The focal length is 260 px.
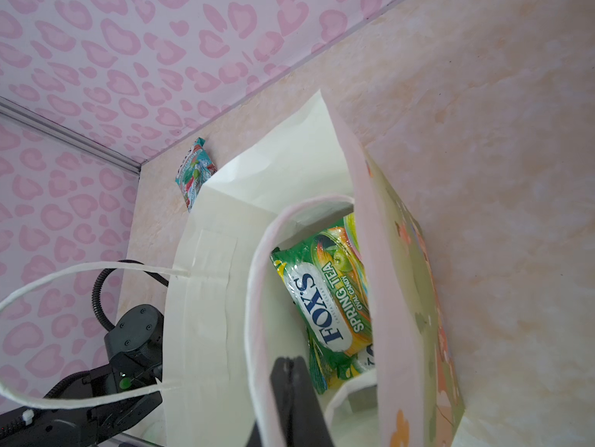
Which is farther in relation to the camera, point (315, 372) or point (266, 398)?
point (315, 372)

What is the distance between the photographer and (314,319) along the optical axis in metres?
0.259

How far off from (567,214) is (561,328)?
111 mm

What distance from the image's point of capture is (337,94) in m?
0.492

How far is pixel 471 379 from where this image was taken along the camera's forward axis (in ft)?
0.950

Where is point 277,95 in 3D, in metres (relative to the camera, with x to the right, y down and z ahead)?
(-0.046, -0.272, 0.584)

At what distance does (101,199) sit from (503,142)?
3.356ft

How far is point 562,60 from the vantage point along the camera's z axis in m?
0.322

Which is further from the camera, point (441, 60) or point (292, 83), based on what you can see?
point (292, 83)

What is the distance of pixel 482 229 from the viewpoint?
320 millimetres

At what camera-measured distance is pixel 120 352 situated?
0.293 meters

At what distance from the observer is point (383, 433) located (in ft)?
0.249

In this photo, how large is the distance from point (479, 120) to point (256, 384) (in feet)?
1.353

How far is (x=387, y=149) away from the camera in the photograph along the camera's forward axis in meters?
0.411

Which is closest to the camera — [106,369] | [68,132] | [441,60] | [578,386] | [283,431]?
[283,431]

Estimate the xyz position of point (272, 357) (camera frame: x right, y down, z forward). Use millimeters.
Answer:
(-24, 119, 243)

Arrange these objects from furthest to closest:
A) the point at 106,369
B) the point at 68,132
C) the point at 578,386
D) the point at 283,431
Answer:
1. the point at 68,132
2. the point at 106,369
3. the point at 578,386
4. the point at 283,431

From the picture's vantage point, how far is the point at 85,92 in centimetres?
64.1

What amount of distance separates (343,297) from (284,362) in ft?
0.582

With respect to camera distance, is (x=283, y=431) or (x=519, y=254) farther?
(x=519, y=254)

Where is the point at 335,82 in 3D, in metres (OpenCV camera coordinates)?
(0.072, -0.254, 0.502)

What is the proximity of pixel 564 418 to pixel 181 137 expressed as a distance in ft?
3.073

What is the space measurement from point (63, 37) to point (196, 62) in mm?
266
